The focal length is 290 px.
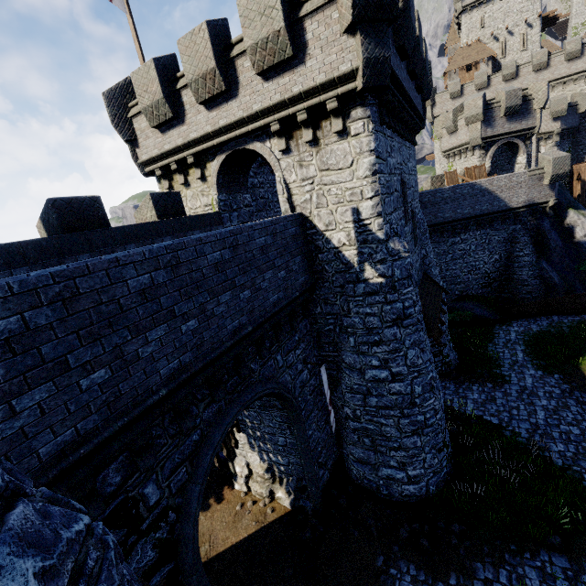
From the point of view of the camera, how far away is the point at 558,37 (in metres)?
76.9

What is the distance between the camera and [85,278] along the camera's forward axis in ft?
14.3

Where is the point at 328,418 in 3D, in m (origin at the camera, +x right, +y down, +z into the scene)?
(1.54, 5.49, 12.77)

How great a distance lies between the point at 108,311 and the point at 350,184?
7.69 meters

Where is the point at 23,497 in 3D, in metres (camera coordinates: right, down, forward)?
(-2.00, 1.52, 2.18)

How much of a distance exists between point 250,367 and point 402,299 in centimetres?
548

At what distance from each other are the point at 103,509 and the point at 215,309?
12.7ft

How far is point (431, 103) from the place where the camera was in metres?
41.5

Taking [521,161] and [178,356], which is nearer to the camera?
[178,356]

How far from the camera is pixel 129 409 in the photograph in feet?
15.9

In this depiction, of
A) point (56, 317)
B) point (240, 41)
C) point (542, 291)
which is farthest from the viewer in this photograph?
point (542, 291)

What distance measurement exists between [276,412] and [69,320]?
8.21 metres

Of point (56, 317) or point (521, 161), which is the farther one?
point (521, 161)

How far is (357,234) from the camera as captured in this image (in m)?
9.79

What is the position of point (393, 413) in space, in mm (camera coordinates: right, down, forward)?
(3572, 4289, 10438)

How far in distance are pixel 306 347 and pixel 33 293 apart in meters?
8.67

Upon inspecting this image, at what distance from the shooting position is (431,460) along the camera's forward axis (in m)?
10.9

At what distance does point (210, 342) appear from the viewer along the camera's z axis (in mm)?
6406

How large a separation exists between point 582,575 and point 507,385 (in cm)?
865

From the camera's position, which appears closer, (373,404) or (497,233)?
(373,404)

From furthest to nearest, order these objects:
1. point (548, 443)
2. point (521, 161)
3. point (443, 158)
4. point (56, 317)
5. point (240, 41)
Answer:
point (443, 158) → point (521, 161) → point (548, 443) → point (240, 41) → point (56, 317)

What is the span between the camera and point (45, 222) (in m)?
7.91

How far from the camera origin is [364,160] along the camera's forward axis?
29.3 ft
